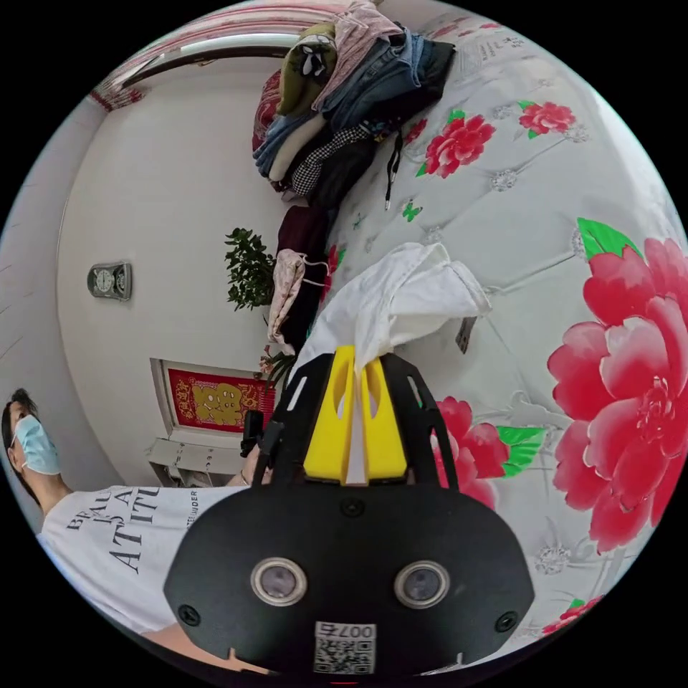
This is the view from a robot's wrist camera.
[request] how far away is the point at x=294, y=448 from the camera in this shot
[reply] about 6.5 centimeters
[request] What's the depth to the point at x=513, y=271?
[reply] about 16.8 centimeters
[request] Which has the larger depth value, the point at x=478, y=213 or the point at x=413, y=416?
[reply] the point at x=478, y=213
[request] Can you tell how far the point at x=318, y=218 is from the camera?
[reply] about 88.5 centimeters
